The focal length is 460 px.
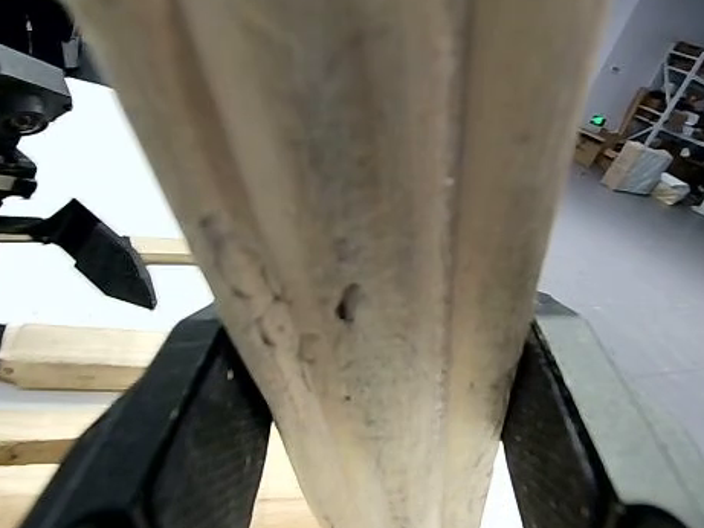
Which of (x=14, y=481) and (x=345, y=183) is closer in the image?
(x=345, y=183)

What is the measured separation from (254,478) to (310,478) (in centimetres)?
1.3

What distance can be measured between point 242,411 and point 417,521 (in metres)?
0.045

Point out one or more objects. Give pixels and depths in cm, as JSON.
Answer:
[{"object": "leg", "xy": [356, 232], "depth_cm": 5.3}]

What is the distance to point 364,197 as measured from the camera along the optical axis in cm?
5.2

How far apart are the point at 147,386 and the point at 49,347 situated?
0.836ft

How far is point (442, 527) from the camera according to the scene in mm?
96

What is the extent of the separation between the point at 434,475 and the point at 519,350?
31mm

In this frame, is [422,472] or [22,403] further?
[22,403]

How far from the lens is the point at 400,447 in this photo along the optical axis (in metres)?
0.074

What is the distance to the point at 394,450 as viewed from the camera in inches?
2.93

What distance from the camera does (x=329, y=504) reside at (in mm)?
91

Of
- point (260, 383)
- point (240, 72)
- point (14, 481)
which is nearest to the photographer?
point (240, 72)

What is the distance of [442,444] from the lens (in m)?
0.076

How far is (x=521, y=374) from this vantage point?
68 millimetres

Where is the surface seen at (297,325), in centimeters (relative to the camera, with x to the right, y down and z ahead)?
(-0.7, 0.8, 5.9)

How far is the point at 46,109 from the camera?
0.734 feet

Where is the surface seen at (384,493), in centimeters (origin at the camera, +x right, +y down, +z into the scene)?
(0.6, 4.1, 8.2)
